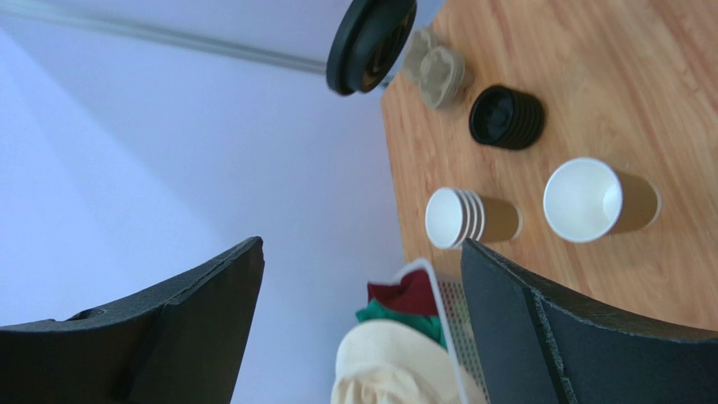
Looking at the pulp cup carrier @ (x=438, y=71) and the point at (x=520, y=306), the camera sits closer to the point at (x=520, y=306).
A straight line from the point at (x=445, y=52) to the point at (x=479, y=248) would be 62 cm long.
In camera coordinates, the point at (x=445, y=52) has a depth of 67 cm.
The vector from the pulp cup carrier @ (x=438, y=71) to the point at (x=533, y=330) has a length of 71 cm.
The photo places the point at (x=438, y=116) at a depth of 79 cm.
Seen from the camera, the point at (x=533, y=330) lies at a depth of 9 cm.
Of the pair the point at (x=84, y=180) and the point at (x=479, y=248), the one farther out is the point at (x=84, y=180).
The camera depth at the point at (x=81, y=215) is 66 cm.
